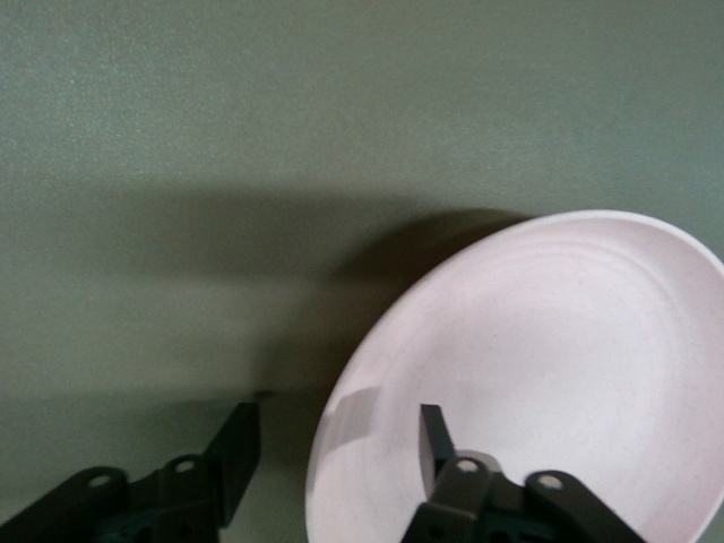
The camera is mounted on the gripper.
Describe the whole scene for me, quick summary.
A pale pinkish round dish sits at the lower right on a plain grey-green surface. Two black gripper fingers reach in from the bottom edge, one of them overlapping the dish. Soft dark shadows spread to the left of the dish.
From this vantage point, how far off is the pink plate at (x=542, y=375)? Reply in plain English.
It's 193 millimeters away.
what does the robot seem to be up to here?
It looks like the gripper is lining up to grasp the rim of a dish, or has just let go of it.
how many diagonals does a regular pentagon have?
Five diagonals
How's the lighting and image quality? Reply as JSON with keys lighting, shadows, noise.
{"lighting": "dim and uneven", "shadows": "soft, overlapping", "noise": "some visible grain"}
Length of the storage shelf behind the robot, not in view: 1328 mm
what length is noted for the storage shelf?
The storage shelf is noted as 1328 mm long.
